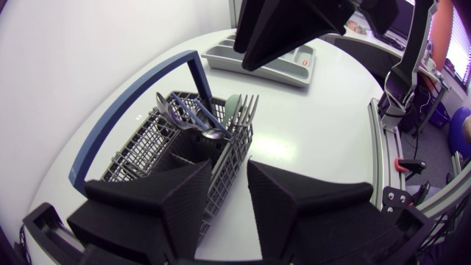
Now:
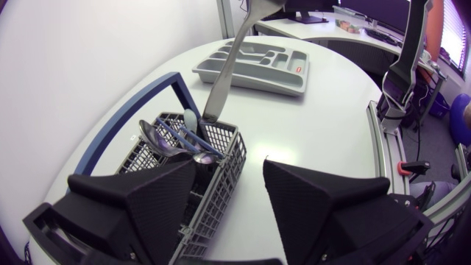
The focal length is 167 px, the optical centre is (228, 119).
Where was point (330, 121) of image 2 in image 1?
[333, 113]
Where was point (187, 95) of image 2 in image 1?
[202, 73]
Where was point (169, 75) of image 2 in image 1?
[186, 53]
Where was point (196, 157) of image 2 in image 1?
[205, 134]
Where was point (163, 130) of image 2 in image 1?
[175, 106]
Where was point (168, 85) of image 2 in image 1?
[184, 62]
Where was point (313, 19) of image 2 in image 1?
hidden
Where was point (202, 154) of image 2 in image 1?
[211, 130]
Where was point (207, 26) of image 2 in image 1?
[216, 14]
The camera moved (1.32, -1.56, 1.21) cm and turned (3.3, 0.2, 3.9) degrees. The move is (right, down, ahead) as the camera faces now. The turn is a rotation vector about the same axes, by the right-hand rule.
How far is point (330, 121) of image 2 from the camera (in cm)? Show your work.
Match in image 1: (333, 113)
Lens distortion: too large to triangulate
Depth ≈ 36.3 cm
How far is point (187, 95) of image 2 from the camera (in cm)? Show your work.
Match in image 1: (202, 73)
Lens distortion: small
Without the rotation = (202, 73) rotated by (-3.3, -0.2, -3.9) degrees = (199, 85)
Disparity in x = 199 − 187 = 12 px
Pixels from centre = 199 − 228 = -29 px
Depth = (focal length × move right − pixels from centre × move ahead) ÷ disparity = (167 × 1.32 − (-29) × 1.21) ÷ 12 = (220.44 − (-35.09)) ÷ 12 = 255.53 ÷ 12 = 21.3 cm
